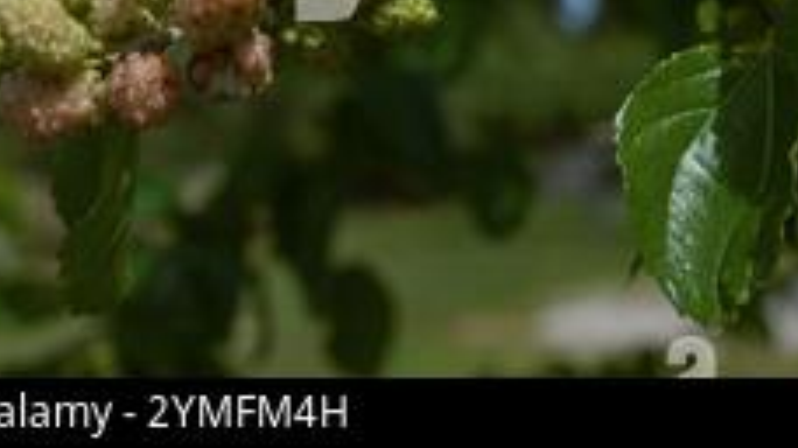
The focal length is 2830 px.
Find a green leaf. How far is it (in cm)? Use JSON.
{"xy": [722, 162], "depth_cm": 47.7}
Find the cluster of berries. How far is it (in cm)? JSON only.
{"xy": [103, 29], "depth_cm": 47.2}
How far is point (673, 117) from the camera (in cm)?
48.6
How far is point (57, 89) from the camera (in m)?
0.471
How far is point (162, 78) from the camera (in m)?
0.471
